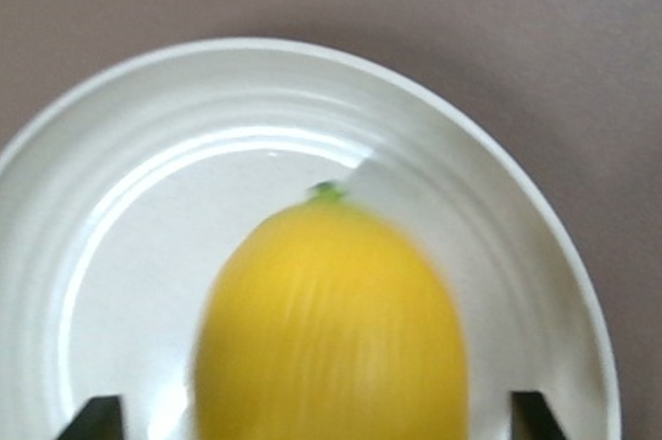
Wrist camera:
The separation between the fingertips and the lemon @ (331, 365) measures 13 mm.
